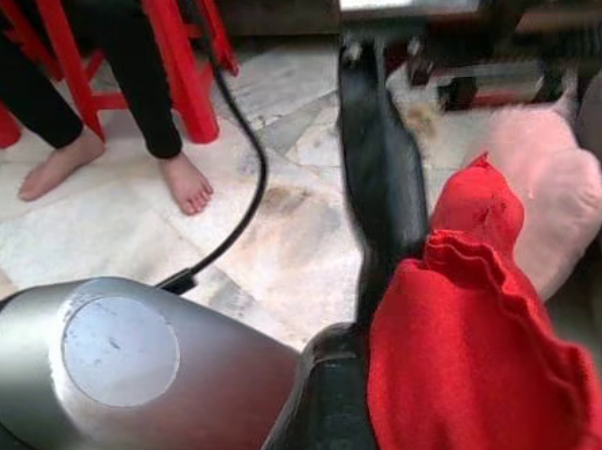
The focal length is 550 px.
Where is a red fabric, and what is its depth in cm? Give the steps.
Pixel: (487, 408)
Edges: (371, 414), (596, 382)
Apparent size = sqrt((596 - 371)^2 + (414 - 382)^2) = 227 px
Physical size: about 2.5 cm
Depth = focal length * physical size / apparent size = 550 * 2.5 / 227 = 6.1 cm
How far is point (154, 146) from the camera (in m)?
1.183
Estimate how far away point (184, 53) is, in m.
1.187
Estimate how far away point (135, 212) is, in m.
1.226
